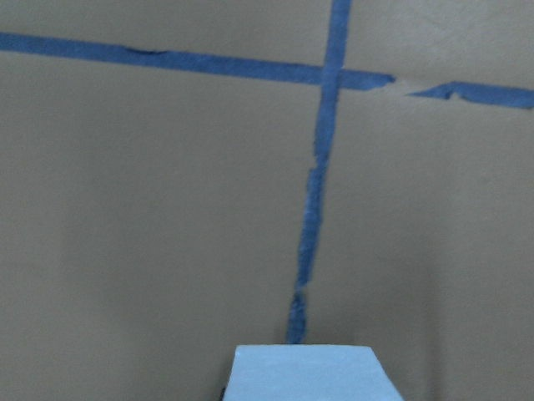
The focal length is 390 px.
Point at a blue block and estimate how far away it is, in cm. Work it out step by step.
Location: (268, 372)
Edges: (231, 373), (384, 373)
Size in the image = 384 - 231 = 153 px
Physical size ≈ 5.8 cm
Distance = focal length · physical size / size in the image = 390 · 5.8 / 153 = 14.8 cm
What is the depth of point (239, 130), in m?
0.198
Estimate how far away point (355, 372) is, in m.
0.147
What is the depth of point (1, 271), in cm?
19.8
